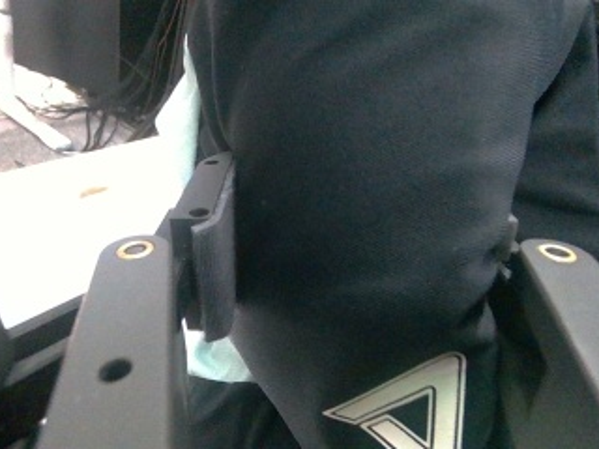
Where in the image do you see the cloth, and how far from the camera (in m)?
[384, 188], 0.078 m

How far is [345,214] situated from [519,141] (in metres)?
0.037

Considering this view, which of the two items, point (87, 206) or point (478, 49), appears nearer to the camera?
point (478, 49)

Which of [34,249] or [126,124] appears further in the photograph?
[126,124]

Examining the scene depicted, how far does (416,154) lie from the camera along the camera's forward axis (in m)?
0.076

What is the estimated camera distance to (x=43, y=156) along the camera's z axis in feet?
5.192

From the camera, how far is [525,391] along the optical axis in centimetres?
7.1

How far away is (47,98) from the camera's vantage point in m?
1.943

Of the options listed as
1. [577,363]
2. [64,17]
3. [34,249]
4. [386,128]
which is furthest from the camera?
[64,17]

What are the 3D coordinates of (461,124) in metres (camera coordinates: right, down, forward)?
(0.030, -0.019, 0.075)

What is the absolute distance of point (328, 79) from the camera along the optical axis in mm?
77

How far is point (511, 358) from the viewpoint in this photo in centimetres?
7.7

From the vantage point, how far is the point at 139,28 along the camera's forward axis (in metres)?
1.775

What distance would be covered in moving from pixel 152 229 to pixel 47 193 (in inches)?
4.82

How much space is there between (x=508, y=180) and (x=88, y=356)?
7.8cm

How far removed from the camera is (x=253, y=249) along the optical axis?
0.095 m

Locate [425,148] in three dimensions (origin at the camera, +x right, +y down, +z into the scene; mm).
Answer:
(23, -14, 76)

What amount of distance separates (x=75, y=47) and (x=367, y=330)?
6.762 feet
